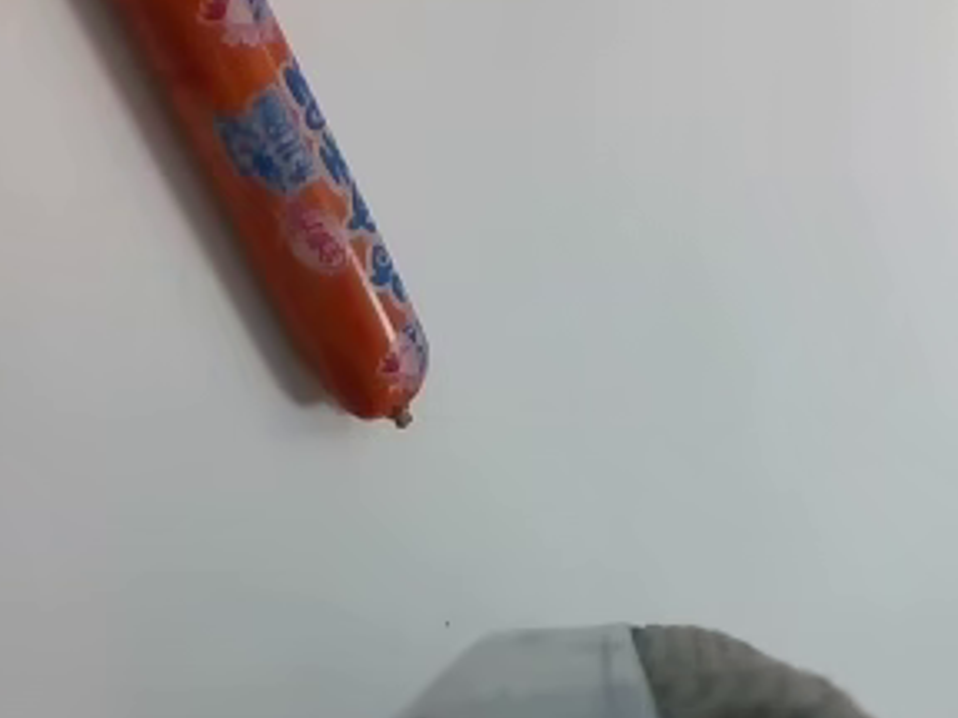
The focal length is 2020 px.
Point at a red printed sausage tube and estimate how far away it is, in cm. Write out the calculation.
Location: (231, 88)
Endpoints: (170, 106), (289, 47)
Size in pixels = sqrt((289 - 170)^2 + (106 - 47)^2) = 133 px
Actual size ≈ 3.0 cm
Distance = focal length * actual size / size in pixels = 2020 * 3.0 / 133 = 45.6 cm
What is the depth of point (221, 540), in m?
0.478
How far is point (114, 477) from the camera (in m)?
0.454
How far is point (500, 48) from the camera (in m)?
0.552
